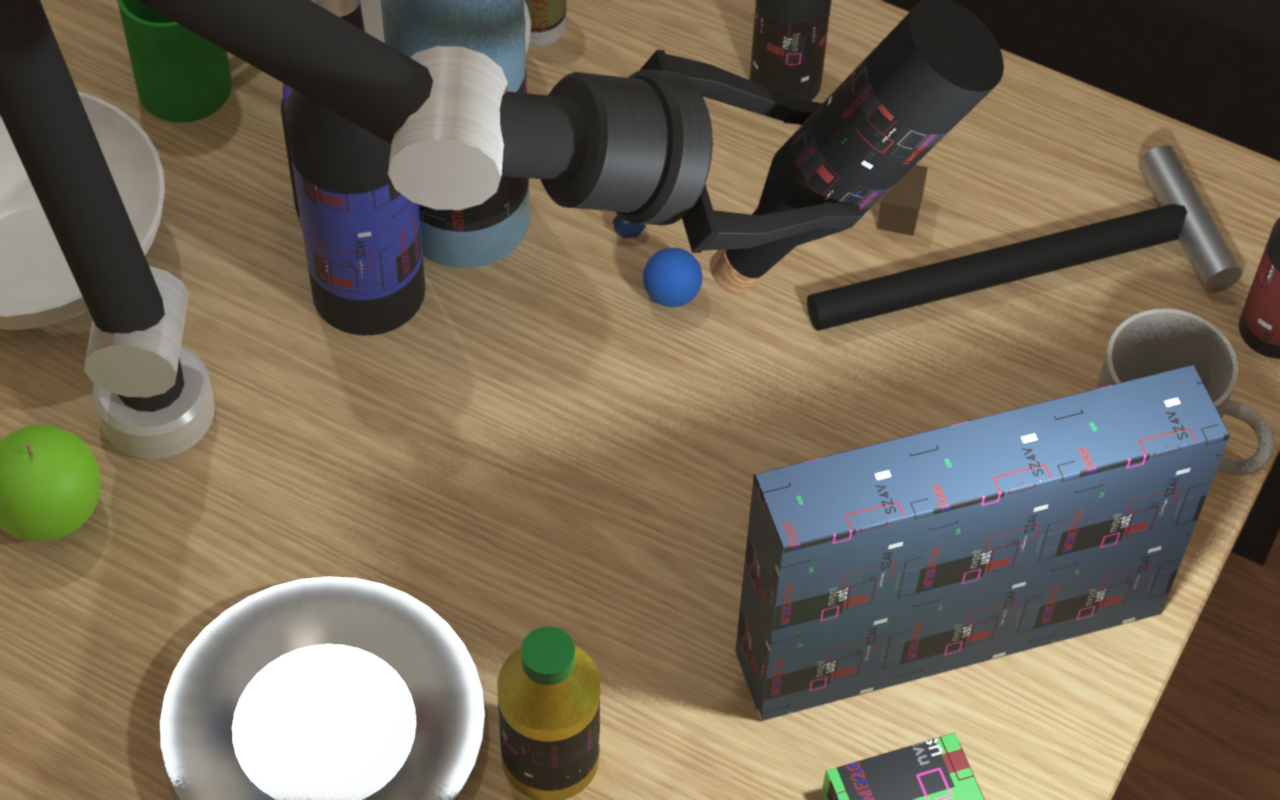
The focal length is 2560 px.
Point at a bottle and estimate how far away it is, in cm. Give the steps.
Position in the image: (549, 716)
Edge pixels: (499, 713), (599, 713)
Apparent size = 599 - 499 = 100 px
True size: about 5.6 cm
Distance = focal length * true size / apparent size = 2560 * 5.6 / 100 = 143.4 cm
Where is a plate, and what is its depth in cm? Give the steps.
Position in the image: (323, 699)
Edge pixels: (168, 688), (481, 688)
Apparent size = 481 - 168 = 313 px
True size: about 18.7 cm
Distance = focal length * true size / apparent size = 2560 * 18.7 / 313 = 152.9 cm
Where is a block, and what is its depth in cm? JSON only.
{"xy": [903, 203], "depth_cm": 172.9}
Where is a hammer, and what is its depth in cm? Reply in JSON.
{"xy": [1051, 253], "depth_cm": 171.6}
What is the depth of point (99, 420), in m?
1.638
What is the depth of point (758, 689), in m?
1.527
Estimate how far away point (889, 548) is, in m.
1.410
